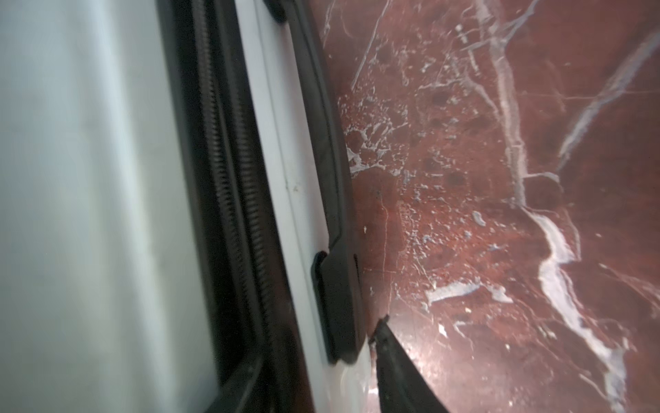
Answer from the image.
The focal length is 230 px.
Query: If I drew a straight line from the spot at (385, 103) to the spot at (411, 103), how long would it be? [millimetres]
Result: 19
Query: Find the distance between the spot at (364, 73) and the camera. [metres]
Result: 0.181
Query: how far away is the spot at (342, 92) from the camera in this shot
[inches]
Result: 7.4
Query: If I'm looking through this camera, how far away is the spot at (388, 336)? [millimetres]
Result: 84
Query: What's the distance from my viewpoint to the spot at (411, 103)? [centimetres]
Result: 16.8
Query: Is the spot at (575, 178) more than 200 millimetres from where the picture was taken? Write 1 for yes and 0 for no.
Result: 0
